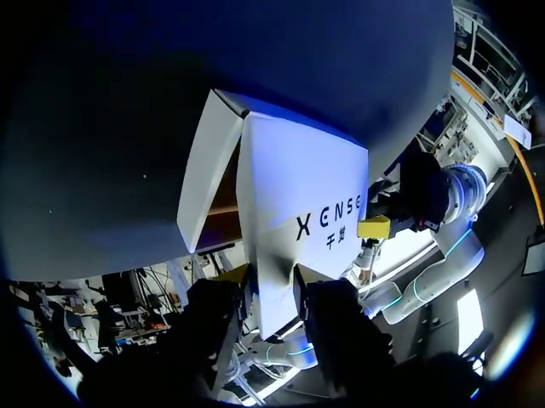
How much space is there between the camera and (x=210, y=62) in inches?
3.01

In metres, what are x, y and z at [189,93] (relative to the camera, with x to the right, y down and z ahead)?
(-0.051, -0.064, 0.086)

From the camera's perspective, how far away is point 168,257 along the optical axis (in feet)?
0.74

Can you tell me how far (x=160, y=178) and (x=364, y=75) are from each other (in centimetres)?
22.4

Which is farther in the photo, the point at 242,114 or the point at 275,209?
the point at 275,209

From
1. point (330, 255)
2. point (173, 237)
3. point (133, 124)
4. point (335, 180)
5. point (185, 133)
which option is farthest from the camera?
point (173, 237)

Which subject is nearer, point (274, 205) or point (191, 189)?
point (274, 205)

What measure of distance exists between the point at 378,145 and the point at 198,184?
14.59 inches

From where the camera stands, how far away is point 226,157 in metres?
0.09

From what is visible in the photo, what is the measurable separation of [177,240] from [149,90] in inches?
7.32

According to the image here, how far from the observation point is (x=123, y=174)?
9.5 centimetres

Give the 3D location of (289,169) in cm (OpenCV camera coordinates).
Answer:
(0.9, -1.8, 10.6)

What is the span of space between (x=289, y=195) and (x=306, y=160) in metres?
0.03

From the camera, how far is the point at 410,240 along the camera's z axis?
3.50 meters

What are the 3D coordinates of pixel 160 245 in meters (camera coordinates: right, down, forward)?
(-0.144, 0.058, 0.190)

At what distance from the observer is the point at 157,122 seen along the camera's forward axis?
87 mm

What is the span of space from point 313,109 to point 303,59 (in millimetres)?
57

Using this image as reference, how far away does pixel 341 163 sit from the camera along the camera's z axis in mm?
153

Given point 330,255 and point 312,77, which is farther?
point 330,255

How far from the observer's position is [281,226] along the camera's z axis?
0.363ft

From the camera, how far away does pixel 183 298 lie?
0.83m

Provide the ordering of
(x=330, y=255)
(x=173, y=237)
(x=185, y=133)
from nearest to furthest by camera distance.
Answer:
1. (x=185, y=133)
2. (x=330, y=255)
3. (x=173, y=237)
